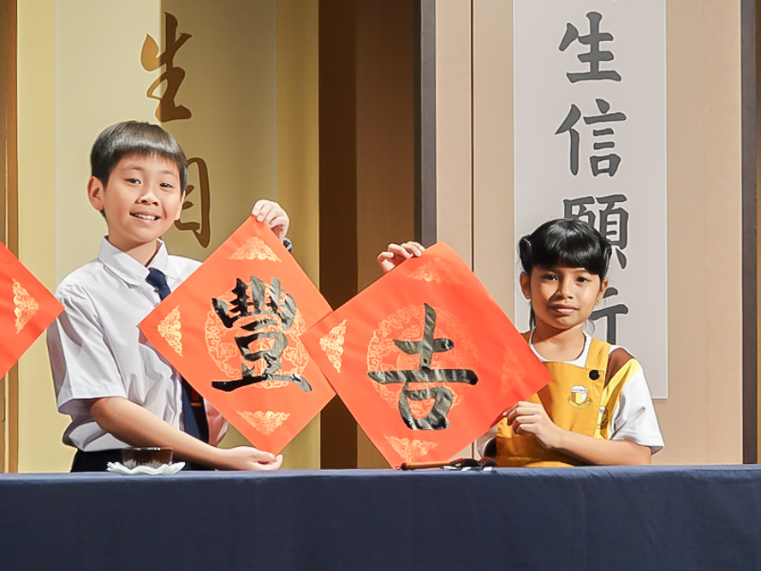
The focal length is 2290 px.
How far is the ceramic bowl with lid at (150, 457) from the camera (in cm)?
334.6
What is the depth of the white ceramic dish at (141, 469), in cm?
333.9
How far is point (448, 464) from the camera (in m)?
3.42
